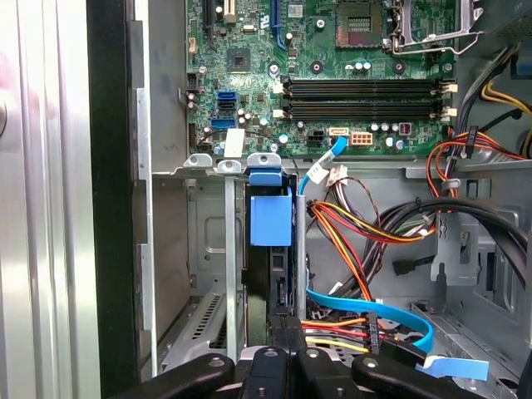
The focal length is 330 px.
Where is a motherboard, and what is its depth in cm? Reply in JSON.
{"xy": [300, 74], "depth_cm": 30.1}
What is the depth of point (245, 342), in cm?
18.0
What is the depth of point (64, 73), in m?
0.327
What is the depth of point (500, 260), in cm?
30.0
